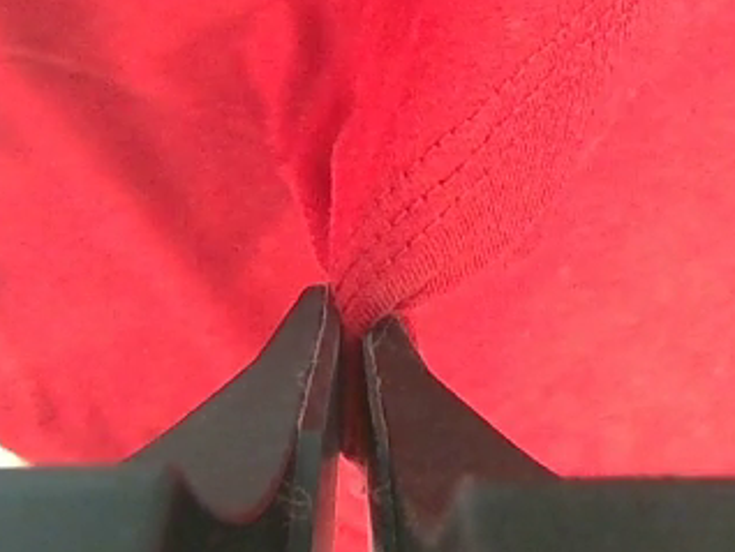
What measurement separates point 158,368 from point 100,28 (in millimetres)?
98

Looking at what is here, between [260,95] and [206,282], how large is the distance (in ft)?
0.180

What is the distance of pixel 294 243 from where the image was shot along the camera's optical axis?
0.216 meters

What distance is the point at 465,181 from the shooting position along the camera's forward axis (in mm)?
146

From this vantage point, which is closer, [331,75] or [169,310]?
[331,75]

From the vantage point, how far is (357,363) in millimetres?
113

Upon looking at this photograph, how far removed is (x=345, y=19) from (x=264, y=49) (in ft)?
0.059

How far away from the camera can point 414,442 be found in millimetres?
85

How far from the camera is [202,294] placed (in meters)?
0.228

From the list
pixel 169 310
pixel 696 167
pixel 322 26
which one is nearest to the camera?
pixel 322 26

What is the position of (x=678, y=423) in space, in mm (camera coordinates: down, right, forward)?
(42, 90, 267)

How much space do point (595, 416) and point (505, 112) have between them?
142 mm

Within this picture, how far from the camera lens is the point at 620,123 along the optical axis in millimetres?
201

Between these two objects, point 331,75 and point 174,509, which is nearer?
point 174,509

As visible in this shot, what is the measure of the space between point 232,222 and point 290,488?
0.146 m

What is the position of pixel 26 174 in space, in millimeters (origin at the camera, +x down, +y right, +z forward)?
(-23, -78, 205)

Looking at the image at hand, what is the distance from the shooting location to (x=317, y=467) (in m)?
0.082

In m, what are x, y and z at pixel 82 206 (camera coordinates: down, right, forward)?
(-0.016, -0.067, 0.210)

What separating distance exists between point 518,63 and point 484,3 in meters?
0.012

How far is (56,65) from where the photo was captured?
186 millimetres

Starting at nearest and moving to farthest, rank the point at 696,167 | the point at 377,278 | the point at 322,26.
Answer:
the point at 377,278
the point at 322,26
the point at 696,167

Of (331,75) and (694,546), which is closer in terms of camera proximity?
(694,546)

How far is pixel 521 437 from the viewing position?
0.268 meters
